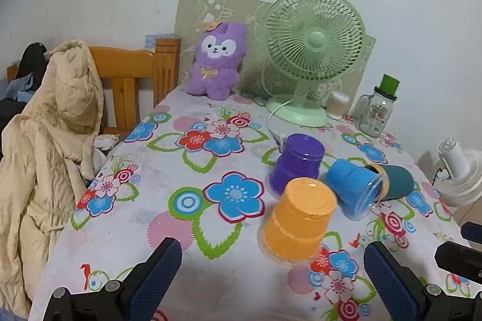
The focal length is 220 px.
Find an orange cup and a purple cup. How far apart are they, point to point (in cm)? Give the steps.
Orange cup: at (295, 229), depth: about 20.5 cm
Purple cup: at (301, 158), depth: about 27.3 cm
Difference across the image: about 7.5 cm
Depth difference = 27.3 - 20.5 = 6.8 cm
Total distance = sqrt(difference across the image^2 + depth difference^2) = sqrt(7.5^2 + 6.8^2) = 10.1 cm
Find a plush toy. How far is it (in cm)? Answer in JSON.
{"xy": [219, 49], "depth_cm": 48.1}
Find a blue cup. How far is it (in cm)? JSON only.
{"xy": [357, 185], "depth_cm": 29.1}
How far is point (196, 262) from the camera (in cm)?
21.0
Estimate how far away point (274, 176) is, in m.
0.309
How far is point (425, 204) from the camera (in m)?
0.394
